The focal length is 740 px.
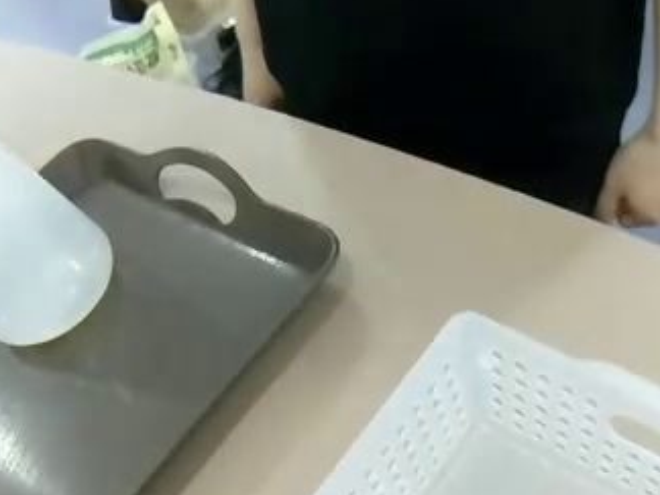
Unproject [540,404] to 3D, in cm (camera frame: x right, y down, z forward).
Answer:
(9.5, 7.0, 32.0)

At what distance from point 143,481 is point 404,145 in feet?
1.174

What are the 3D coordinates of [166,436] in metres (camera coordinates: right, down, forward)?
(-0.094, 0.103, 0.399)

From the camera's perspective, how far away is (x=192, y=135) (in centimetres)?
59.6

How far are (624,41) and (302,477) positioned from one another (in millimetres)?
404

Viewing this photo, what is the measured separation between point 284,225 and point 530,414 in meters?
0.203

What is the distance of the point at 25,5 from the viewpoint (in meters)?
3.216

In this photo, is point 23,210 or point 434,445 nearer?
point 434,445

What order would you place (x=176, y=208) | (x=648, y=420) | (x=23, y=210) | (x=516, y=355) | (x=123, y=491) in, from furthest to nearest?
(x=176, y=208) > (x=23, y=210) > (x=123, y=491) > (x=516, y=355) > (x=648, y=420)

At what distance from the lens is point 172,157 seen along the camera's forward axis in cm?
50.7

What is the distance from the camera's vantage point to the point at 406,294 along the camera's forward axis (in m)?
0.435

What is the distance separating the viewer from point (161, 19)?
6.355 ft

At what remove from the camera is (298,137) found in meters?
0.561

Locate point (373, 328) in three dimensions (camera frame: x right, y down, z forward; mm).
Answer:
(25, 47, 424)

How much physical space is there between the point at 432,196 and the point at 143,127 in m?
0.275

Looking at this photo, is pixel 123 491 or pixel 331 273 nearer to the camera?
pixel 123 491

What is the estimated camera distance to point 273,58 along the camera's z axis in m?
0.635

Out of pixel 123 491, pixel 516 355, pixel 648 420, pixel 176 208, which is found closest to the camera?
pixel 648 420

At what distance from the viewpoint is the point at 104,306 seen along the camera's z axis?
478 millimetres

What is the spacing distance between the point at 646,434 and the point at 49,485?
33.2cm

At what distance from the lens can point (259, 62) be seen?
0.665 m

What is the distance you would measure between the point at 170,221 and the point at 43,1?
315.5 cm

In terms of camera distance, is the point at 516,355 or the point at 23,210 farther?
the point at 23,210
